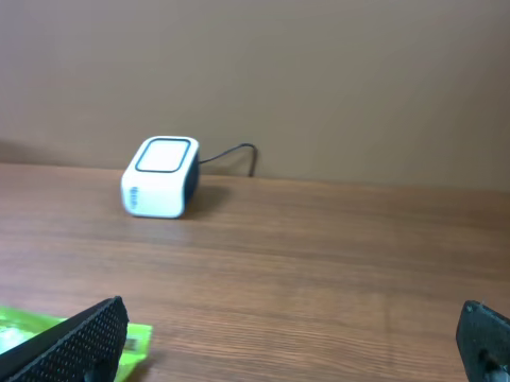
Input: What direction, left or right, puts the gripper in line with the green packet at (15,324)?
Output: left
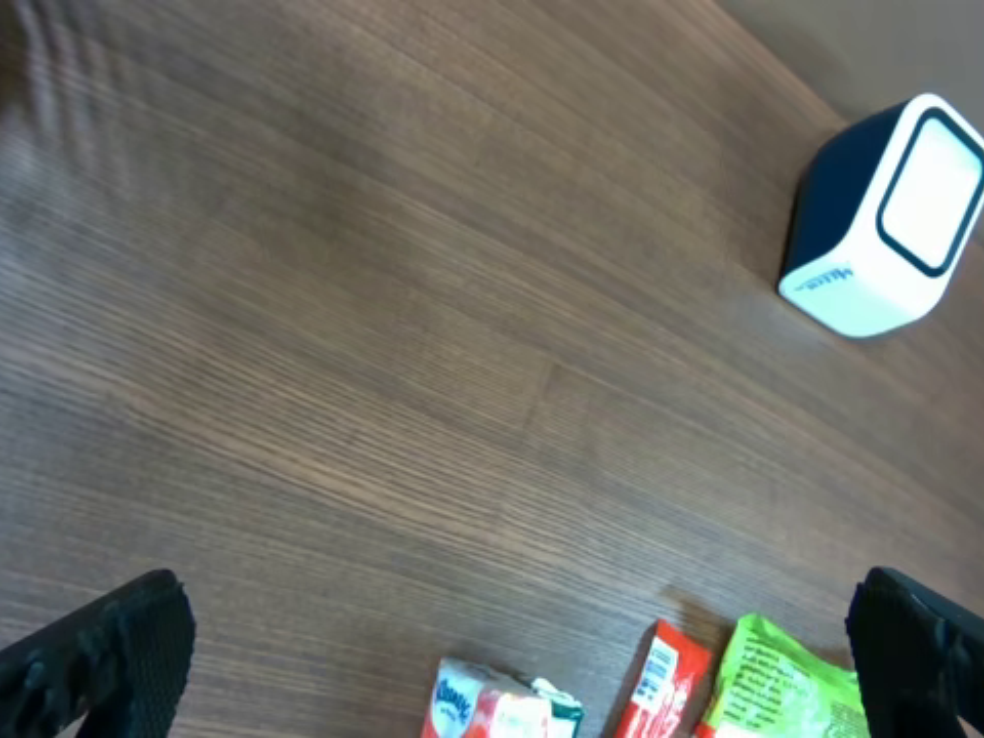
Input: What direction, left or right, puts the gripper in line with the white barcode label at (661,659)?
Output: right
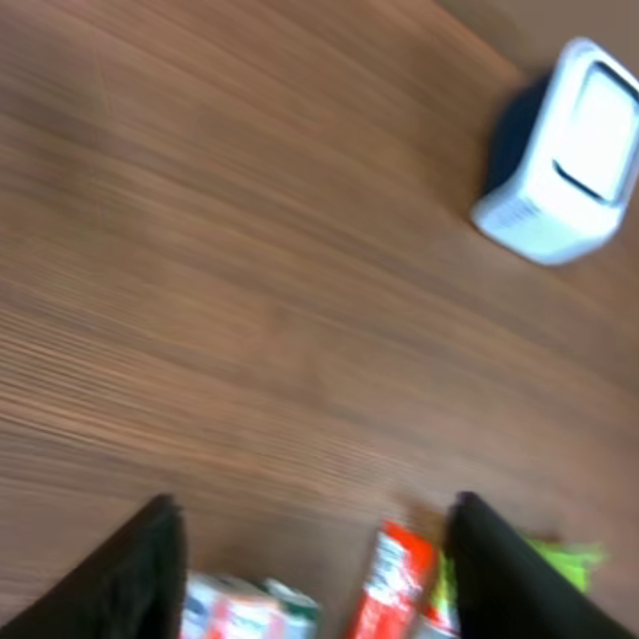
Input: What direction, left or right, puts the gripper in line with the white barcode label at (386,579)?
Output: right
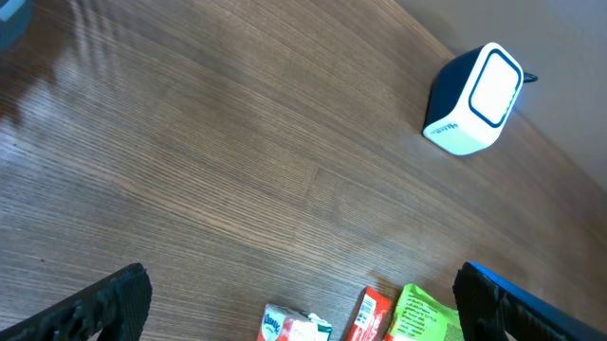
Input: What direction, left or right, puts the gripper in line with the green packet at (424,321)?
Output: right
